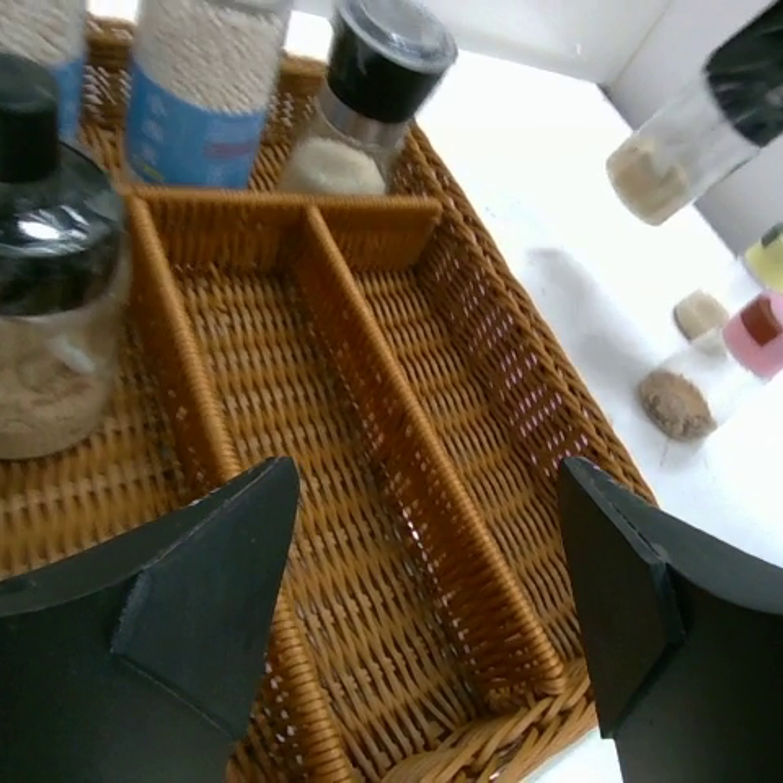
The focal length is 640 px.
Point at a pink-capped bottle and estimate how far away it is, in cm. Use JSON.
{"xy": [694, 392], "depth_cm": 43.7}
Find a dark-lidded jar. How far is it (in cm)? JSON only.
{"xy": [30, 240], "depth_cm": 17.1}
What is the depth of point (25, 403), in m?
0.21
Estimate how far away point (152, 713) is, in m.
0.08
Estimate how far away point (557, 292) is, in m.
0.49
